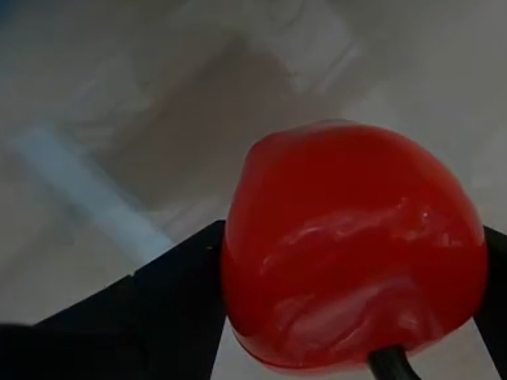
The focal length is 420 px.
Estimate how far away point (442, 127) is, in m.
0.156
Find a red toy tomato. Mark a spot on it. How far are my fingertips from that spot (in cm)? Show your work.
Where the fingertips would meet: pixel (346, 245), depth ≈ 11.0 cm
Red toy tomato: pixel (354, 251), depth ≈ 7.6 cm
Ahead = object depth − fingertip depth = 7.6 − 11.0 = -3.4 cm
Right of the fingertips ≈ -0.2 cm
Down from the fingertips ≈ -0.5 cm
Total distance = √(ahead² + right² + down²) = √((-3.4)² + (-0.2)² + (-0.5)²) = 3.4 cm
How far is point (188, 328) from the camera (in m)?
0.075
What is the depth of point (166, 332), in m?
0.066
